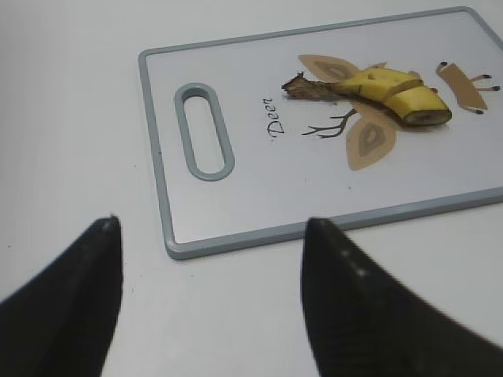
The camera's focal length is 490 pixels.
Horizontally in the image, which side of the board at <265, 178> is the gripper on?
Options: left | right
left
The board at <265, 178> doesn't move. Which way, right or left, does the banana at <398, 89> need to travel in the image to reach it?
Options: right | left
left
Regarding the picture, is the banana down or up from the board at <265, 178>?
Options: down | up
up
